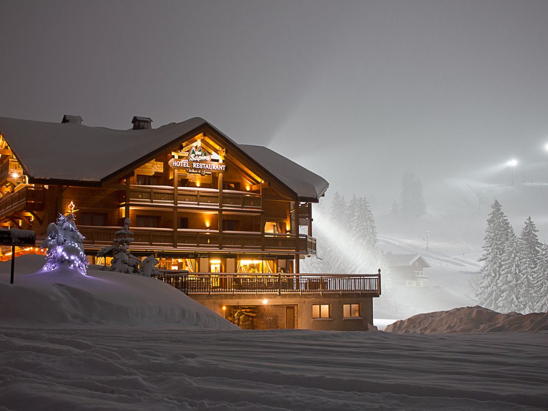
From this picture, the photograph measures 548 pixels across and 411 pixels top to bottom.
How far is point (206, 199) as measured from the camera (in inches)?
1548

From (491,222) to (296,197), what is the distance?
47108 mm

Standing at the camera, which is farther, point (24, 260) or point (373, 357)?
point (24, 260)

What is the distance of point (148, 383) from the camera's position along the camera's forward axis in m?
7.03

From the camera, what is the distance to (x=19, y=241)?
1828 cm

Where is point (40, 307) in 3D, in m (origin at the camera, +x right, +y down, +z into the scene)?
(-6.27, 2.75, 15.79)

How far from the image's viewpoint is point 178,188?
3862 cm

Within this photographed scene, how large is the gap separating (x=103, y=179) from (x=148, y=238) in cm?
460

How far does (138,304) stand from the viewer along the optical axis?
18.2 meters

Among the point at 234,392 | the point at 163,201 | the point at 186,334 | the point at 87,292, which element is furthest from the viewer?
the point at 163,201

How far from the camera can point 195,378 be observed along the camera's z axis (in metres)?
7.10

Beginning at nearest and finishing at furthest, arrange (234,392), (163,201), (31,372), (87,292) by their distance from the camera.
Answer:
1. (234,392)
2. (31,372)
3. (87,292)
4. (163,201)

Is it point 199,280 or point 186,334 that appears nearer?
point 186,334

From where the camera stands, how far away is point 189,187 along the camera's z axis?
3965cm

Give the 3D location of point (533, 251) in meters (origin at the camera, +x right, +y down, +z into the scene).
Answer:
(33.31, 5.90, 75.97)

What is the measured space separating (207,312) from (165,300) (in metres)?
1.56

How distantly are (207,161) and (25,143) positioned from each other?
11552 millimetres

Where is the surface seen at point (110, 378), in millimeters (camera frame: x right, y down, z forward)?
(-1992, 2107, 7178)

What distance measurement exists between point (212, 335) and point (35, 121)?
116 ft

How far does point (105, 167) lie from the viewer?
119ft

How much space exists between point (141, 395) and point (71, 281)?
13.6 m

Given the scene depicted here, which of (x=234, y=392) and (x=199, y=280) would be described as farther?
(x=199, y=280)

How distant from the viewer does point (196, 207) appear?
38749 mm
